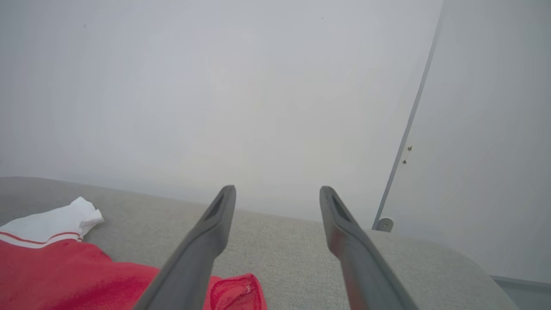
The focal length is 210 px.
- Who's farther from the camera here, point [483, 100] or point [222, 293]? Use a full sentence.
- In this photo, of point [483, 100] and point [222, 293], the more distant one is point [483, 100].
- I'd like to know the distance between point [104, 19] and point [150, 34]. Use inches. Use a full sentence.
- distance from point [104, 19] to point [150, 34] is roughly 4.2 inches
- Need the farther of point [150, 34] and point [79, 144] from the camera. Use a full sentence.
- Ranking point [150, 34] and point [79, 144] by depth, the farther comes out as point [79, 144].
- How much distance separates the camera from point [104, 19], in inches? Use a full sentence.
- In camera coordinates, point [104, 19] has a depth of 17.8 inches.
